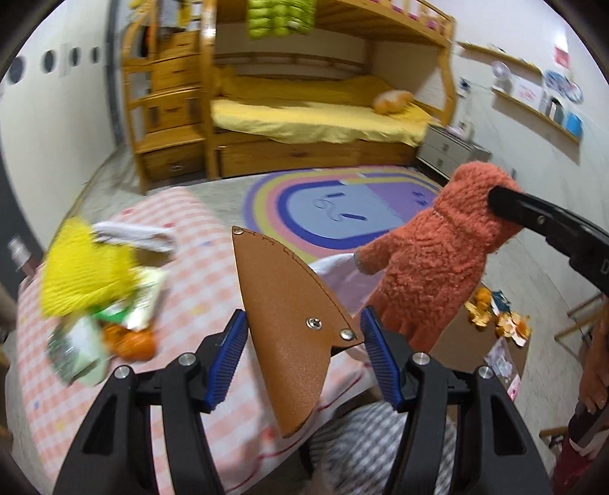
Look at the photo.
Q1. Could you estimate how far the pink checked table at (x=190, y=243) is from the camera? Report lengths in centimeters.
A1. Roughly 31.6 cm.

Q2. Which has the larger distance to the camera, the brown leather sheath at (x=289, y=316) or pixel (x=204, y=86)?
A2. Pixel (x=204, y=86), it's more distant.

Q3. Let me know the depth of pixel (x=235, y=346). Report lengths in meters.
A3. It's roughly 0.094 m from the lens.

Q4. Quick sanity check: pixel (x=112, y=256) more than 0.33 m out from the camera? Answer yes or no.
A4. no

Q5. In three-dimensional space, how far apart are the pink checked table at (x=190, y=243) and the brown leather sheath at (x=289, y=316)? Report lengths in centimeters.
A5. Roughly 26.5 cm in a straight line.

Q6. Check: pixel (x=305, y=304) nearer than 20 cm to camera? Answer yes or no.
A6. yes

